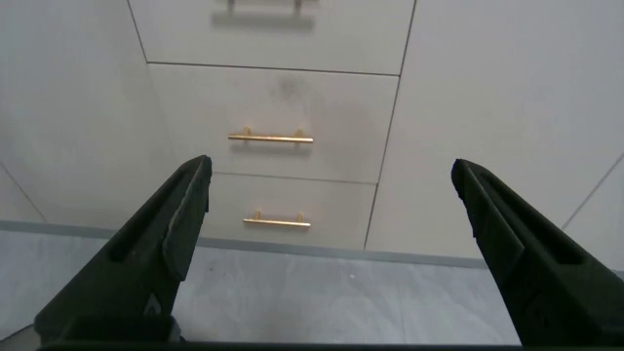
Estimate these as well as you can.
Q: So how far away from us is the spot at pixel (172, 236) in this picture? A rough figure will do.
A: around 0.09 m
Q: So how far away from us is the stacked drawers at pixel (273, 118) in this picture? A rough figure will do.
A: around 0.58 m
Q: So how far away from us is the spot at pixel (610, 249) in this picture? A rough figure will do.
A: around 0.77 m
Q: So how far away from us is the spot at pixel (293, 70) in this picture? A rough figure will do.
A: around 0.52 m
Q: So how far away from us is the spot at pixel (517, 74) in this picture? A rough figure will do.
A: around 0.50 m
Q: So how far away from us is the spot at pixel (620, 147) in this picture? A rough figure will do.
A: around 0.57 m
